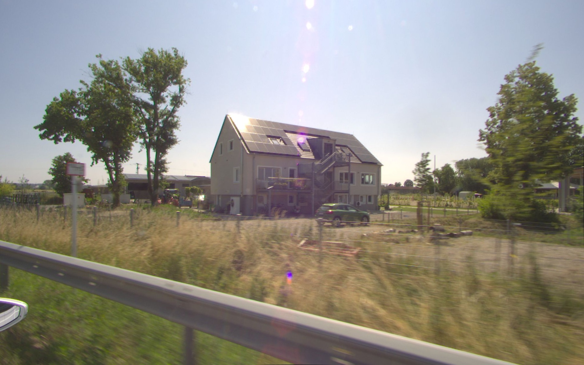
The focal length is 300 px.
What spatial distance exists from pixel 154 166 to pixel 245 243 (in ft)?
101

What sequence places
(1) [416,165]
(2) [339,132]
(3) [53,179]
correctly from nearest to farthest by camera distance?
1. (1) [416,165]
2. (2) [339,132]
3. (3) [53,179]

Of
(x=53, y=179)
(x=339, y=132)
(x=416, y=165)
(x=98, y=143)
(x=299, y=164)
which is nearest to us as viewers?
(x=416, y=165)

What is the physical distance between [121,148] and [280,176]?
23.5 m

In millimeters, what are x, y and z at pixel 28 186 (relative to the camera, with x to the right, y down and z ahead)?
(-20366, -117, 23035)

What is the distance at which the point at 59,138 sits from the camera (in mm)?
31683

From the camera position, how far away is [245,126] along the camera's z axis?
32.9 m

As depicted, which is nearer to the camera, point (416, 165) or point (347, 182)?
point (416, 165)

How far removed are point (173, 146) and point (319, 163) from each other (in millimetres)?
17112

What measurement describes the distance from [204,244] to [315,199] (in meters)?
23.8

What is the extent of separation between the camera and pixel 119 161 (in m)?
37.5

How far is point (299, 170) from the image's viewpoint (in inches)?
1266

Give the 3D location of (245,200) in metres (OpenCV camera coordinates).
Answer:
(-4.69, 1.19, 29.98)

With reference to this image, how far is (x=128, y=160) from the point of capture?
132ft

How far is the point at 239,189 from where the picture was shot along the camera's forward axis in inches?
1198

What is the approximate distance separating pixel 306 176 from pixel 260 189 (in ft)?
17.3

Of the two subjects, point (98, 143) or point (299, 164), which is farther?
point (98, 143)

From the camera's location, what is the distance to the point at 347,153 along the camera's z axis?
109 feet

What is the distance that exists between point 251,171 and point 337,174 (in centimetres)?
1132

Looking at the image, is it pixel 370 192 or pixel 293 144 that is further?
pixel 370 192

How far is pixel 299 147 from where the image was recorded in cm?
3394

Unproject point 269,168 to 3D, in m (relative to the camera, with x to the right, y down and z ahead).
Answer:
(-2.72, -2.20, 35.54)

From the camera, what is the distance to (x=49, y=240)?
7676 millimetres
